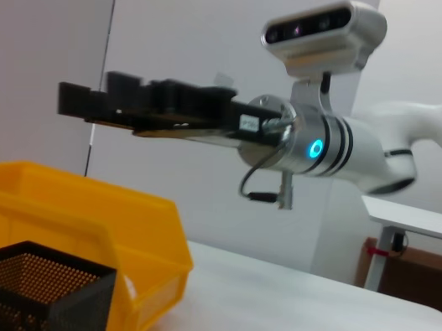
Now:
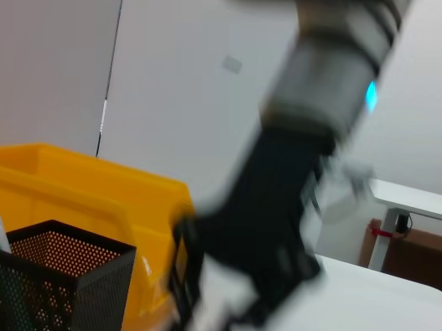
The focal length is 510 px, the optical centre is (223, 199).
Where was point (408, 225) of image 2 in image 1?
[404, 244]
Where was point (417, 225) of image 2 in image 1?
[413, 244]
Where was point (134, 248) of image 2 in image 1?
[115, 271]
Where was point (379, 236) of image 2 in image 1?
[375, 255]
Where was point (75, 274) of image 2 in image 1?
[50, 299]
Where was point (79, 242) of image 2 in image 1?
[56, 265]
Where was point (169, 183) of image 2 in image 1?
[155, 201]
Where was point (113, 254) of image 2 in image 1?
[92, 277]
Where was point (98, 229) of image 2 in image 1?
[79, 250]
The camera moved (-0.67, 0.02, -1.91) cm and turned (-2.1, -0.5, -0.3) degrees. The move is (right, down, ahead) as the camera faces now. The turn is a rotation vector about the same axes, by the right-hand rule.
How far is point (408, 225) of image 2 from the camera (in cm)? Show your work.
Match in image 1: (404, 244)
Lens distortion: small
Without the rotation = (404, 244) rotated by (2.1, 0.5, 0.3) degrees = (408, 226)
Parallax in y = 226 - 225 = 1 px, too small to triangulate
Estimated depth ≈ 223.7 cm
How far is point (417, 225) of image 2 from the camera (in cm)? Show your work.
Match in image 1: (413, 244)
Lens distortion: small
Without the rotation = (413, 244) rotated by (2.1, 0.5, 0.3) degrees = (417, 226)
Parallax in y = 226 - 225 = 1 px, too small to triangulate
Estimated depth ≈ 285.4 cm
